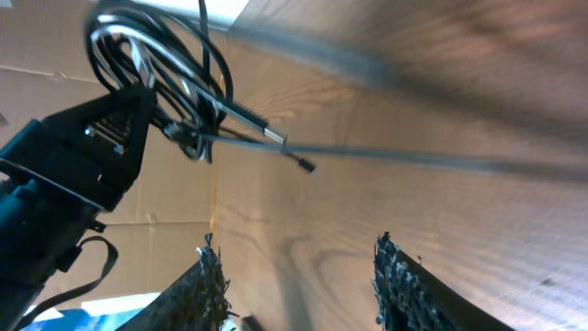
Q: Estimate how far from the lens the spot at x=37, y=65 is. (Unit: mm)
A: 729 millimetres
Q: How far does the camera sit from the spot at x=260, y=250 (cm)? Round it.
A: 58 centimetres
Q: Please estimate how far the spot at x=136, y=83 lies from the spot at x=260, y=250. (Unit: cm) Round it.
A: 42 centimetres
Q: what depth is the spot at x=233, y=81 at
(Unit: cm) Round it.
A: 82 centimetres
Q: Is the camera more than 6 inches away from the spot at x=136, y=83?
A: yes
